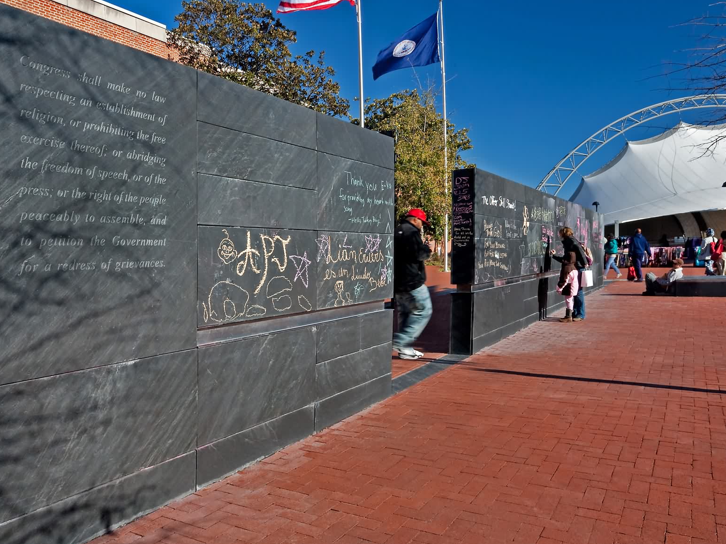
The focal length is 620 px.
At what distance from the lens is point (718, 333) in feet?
37.4

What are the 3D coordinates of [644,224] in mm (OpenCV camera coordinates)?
(30554, -5378, 68998)

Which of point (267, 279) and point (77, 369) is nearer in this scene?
point (77, 369)

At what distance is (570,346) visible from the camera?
10140 millimetres

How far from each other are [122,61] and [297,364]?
2809 millimetres

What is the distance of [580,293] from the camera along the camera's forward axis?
13298 mm

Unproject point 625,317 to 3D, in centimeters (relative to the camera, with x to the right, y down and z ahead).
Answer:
(565, 95, 1381)

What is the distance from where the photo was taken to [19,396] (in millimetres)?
3083

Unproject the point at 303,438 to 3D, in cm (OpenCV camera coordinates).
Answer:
(-52, 143, 546)

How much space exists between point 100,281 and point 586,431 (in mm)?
4326

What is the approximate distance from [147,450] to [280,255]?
6.12 feet

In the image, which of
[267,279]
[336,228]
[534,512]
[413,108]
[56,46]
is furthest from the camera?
[413,108]

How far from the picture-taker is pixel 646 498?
14.0 ft

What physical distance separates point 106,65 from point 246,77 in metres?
17.8

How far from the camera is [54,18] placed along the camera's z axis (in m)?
17.0

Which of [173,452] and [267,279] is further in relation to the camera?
[267,279]

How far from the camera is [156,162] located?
381 cm

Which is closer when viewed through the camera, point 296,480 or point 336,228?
point 296,480

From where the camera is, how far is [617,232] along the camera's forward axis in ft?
183

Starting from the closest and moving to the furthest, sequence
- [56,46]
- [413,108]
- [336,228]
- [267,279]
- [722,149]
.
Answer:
[56,46]
[267,279]
[336,228]
[413,108]
[722,149]

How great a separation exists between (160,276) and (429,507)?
7.40ft

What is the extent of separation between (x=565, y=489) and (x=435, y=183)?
85.3 ft

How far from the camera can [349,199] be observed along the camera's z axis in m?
6.18
